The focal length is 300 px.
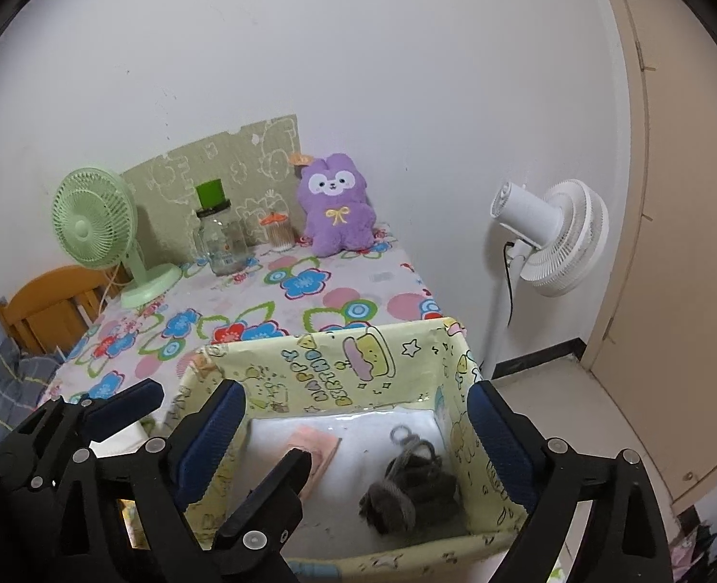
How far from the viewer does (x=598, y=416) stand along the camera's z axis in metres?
0.822

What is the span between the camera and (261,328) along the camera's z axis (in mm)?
387

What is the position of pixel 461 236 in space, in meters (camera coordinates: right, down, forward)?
(0.271, -0.146, 0.741)

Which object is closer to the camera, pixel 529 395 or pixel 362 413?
pixel 362 413

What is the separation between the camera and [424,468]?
166 millimetres

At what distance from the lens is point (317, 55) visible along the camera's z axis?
0.477 m

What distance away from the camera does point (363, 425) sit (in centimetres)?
22.8

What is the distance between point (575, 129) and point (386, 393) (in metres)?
0.907

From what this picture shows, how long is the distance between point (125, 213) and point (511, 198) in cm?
75.0

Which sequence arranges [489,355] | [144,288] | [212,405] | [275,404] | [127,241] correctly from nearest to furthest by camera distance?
1. [212,405]
2. [275,404]
3. [127,241]
4. [144,288]
5. [489,355]

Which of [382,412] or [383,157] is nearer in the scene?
[382,412]

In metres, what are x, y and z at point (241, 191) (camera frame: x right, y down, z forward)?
(-0.265, -0.231, 0.612)

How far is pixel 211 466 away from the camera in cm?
7.3

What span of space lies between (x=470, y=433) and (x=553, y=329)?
1.143m

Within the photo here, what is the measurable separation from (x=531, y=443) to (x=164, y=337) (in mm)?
489

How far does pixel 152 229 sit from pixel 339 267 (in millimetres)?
515

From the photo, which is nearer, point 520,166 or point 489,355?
point 520,166

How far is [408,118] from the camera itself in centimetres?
57.6

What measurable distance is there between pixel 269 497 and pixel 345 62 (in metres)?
0.697

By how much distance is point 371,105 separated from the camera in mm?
554

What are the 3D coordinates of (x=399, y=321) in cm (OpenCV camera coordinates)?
(5.0, 3.7, 36.3)

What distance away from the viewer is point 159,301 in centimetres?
50.8

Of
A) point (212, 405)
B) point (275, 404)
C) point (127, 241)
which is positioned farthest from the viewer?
point (127, 241)
